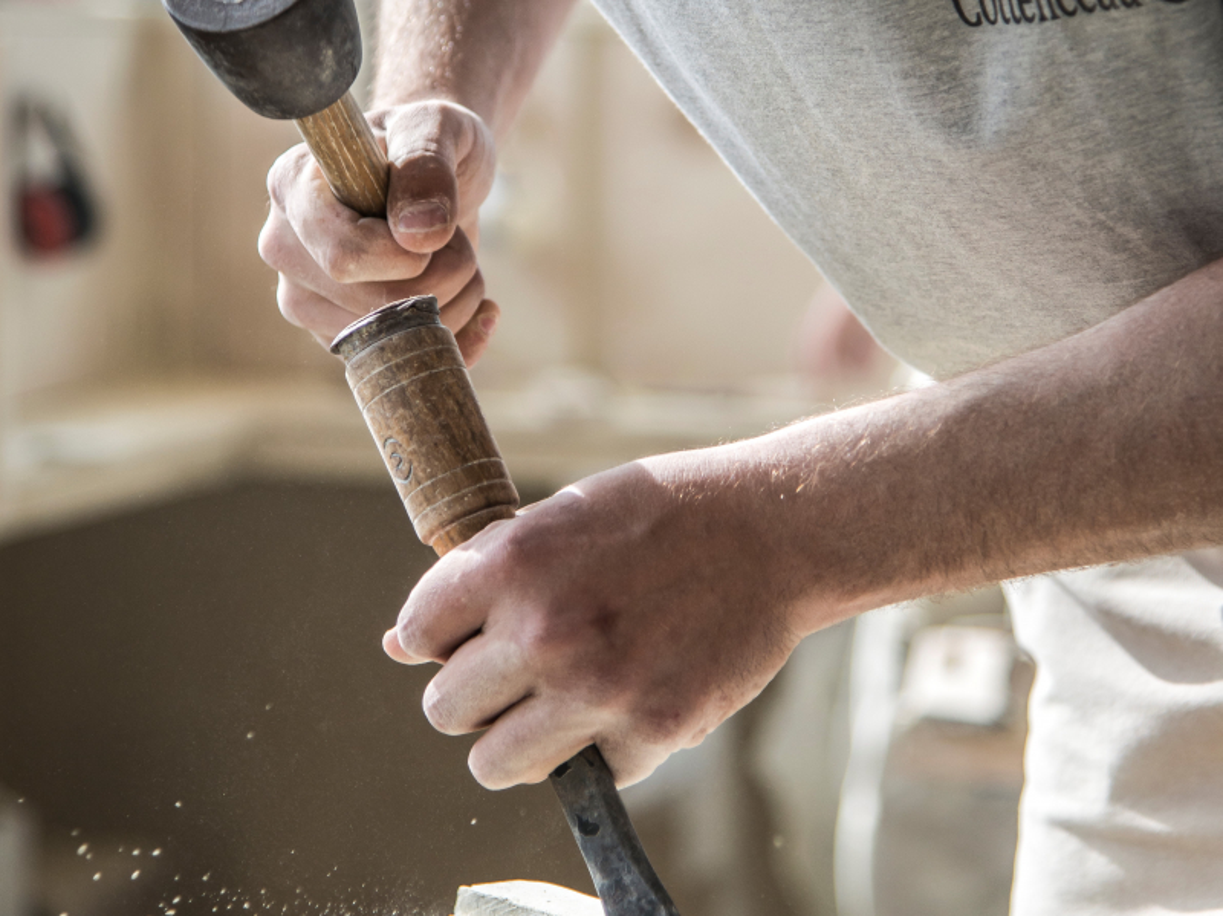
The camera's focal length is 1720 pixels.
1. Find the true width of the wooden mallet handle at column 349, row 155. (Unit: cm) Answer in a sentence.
The span of the wooden mallet handle at column 349, row 155 from edge to edge is 2.5 centimetres.
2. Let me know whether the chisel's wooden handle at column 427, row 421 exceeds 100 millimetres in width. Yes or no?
No.
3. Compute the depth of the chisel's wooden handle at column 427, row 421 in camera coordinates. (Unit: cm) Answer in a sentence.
The distance between the lens and the chisel's wooden handle at column 427, row 421 is 67.7 centimetres.
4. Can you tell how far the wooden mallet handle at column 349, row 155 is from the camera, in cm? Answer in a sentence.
The wooden mallet handle at column 349, row 155 sits 70.0 centimetres from the camera.
